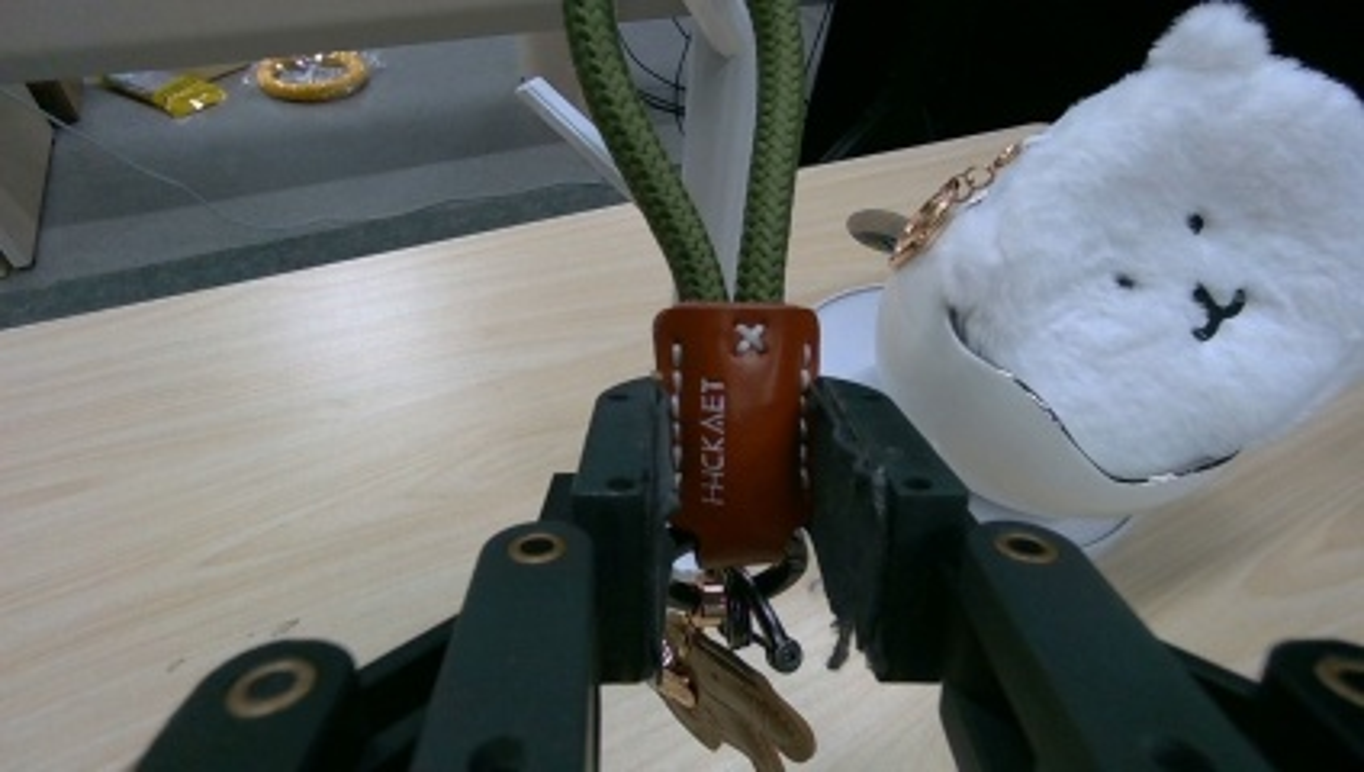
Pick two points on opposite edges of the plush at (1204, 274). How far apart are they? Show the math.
Actual size ≈ 12.5 cm
Edges: (1068, 109), (1314, 407)
Apparent size = √((1314 − 1068)² + (407 − 109)²) = 386 px
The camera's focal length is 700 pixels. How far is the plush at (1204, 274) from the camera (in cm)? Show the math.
Depth = focal length × actual size / apparent size = 700 × 12.5 / 386 = 22.7 cm
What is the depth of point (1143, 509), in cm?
23.5
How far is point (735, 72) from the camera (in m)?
0.145
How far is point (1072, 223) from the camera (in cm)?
21.7
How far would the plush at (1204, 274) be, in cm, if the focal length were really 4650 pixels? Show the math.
Depth = focal length × actual size / apparent size = 4650 × 12.5 / 386 = 150.6 cm
